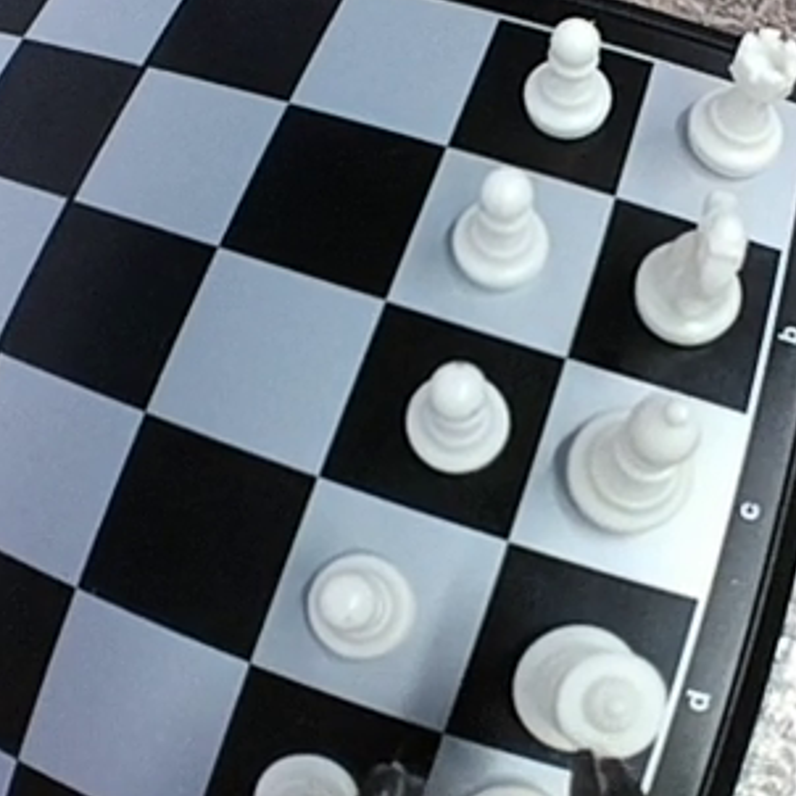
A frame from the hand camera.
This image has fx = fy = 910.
The board at pixel x=64, y=291 lies at a distance from the white pawn at pixel x=568, y=93 of about 9.6 centimetres.
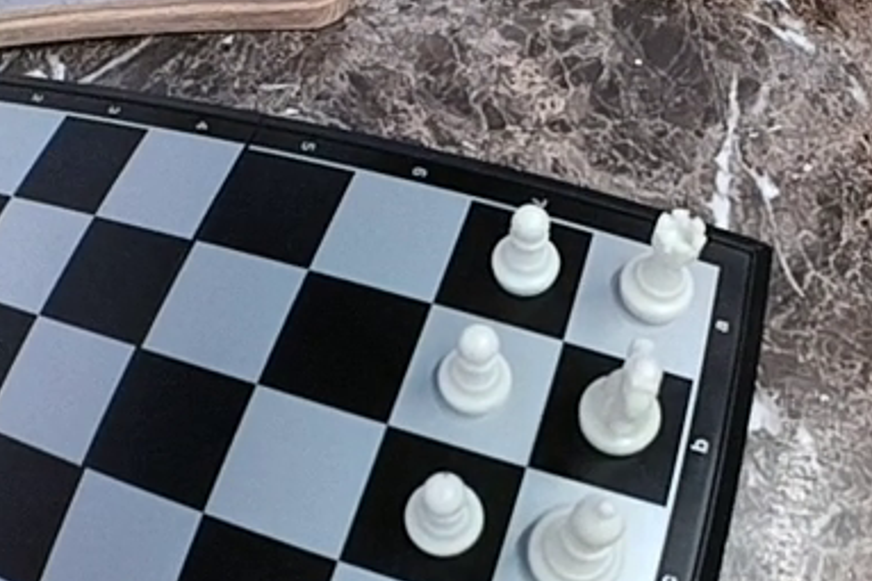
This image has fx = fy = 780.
The white pawn at pixel x=527, y=263 lies at a distance from the board at pixel x=103, y=422 of about 10.5 centimetres.
